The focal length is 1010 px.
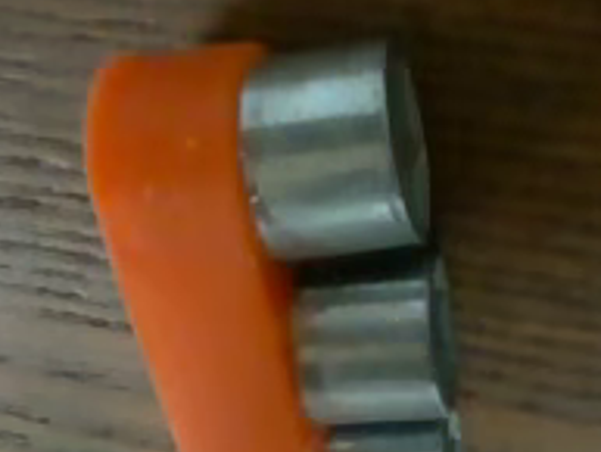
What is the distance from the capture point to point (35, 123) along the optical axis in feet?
0.324

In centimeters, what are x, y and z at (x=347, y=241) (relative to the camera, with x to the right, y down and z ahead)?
(0.4, 0.1, 7.5)

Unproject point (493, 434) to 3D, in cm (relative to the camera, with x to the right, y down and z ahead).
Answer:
(1.9, 2.0, 9.5)

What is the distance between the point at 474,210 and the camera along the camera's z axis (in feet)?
0.286

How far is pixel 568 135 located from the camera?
82 millimetres

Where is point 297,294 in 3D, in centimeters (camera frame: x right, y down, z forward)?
(0.0, 0.5, 7.8)

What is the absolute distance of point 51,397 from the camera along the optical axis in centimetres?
11.0

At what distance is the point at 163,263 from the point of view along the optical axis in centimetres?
7.7

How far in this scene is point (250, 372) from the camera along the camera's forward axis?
3.09 inches

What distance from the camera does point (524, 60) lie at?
0.267 feet

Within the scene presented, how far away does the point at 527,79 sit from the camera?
82mm

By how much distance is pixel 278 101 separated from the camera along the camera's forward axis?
0.072 metres
